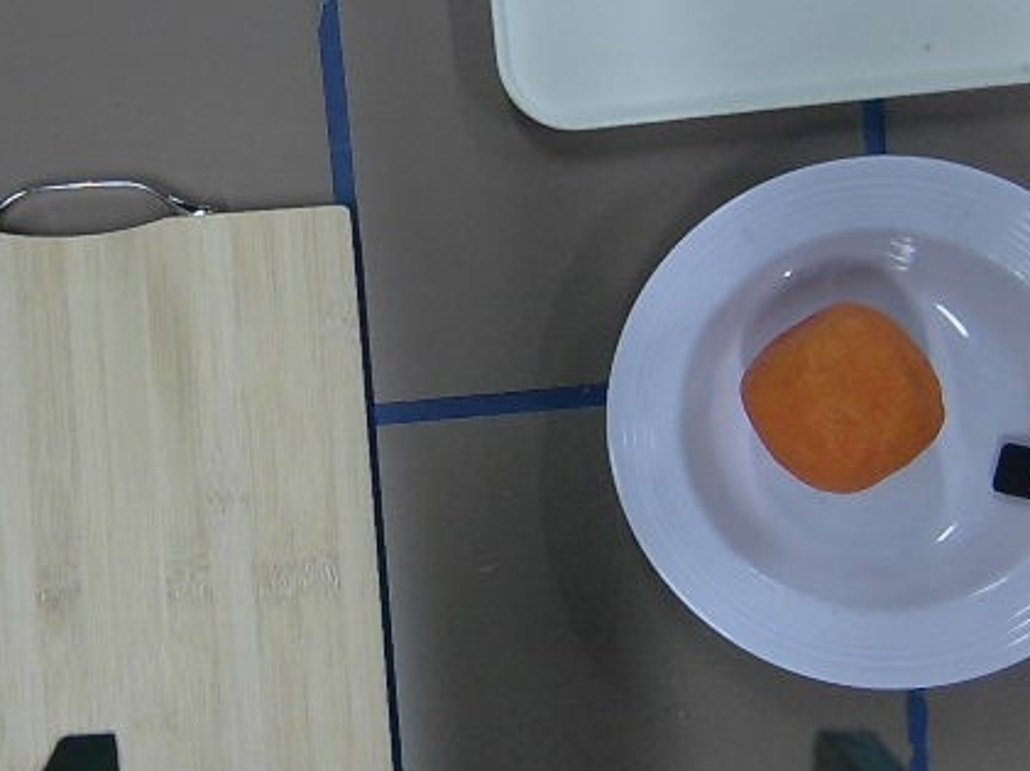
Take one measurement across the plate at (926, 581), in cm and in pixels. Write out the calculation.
Real size ≈ 22.8 cm
Opposite edges: (875, 157), (875, 686)
Size in pixels = 686 - 157 = 529 px
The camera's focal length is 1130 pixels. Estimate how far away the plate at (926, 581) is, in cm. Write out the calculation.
Distance from the camera = focal length · real size / size in pixels = 1130 · 22.8 / 529 = 48.7 cm
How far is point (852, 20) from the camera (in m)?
0.513
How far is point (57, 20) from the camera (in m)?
0.513
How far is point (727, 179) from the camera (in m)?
0.517
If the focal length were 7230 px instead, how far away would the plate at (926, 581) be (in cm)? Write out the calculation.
Distance from the camera = focal length · real size / size in pixels = 7230 · 22.8 / 529 = 311.6 cm
